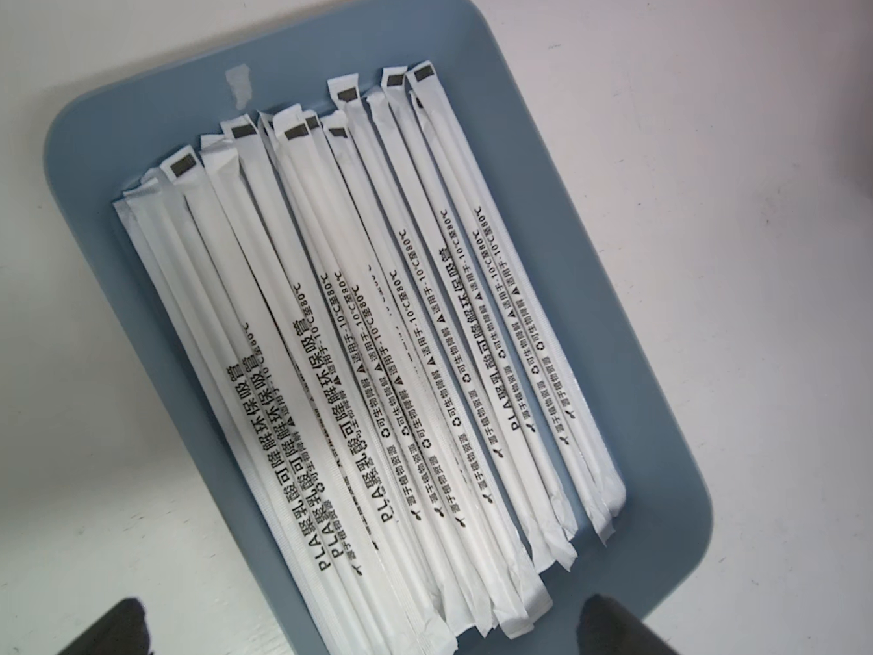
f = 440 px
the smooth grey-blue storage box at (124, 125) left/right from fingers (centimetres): left by 9
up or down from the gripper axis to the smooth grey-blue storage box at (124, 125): up
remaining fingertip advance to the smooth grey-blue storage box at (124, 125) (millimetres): 123
